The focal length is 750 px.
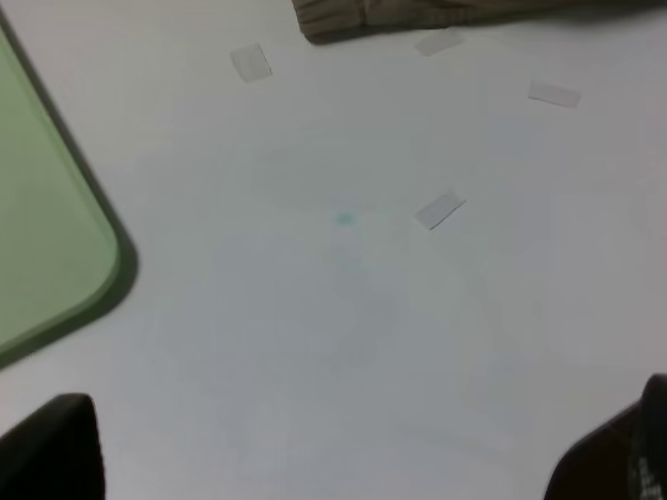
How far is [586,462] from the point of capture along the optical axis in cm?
34.3

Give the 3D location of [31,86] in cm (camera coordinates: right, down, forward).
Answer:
(-18.3, -9.9, 45.7)

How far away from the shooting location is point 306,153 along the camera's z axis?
1.442ft

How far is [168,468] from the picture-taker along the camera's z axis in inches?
13.77

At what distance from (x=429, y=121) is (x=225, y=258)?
148 mm

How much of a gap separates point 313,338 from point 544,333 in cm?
11.5

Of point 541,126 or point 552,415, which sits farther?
point 541,126

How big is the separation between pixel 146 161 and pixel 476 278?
0.663ft

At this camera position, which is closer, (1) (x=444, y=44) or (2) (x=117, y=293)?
(2) (x=117, y=293)

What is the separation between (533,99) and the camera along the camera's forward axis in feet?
1.487

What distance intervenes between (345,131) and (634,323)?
7.54 inches

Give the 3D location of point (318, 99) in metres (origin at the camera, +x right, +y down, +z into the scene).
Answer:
(-0.009, -0.093, 0.460)

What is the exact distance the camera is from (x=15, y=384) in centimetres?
37.4

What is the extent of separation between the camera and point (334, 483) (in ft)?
1.126

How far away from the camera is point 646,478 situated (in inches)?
4.01

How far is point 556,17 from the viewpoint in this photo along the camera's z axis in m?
0.486

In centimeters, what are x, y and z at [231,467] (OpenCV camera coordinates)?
(-4.7, 10.1, 34.9)

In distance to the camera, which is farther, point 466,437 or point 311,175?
point 311,175

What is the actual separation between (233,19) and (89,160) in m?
0.138

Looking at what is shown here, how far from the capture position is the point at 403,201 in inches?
16.52

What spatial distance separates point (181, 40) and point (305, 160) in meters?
0.129
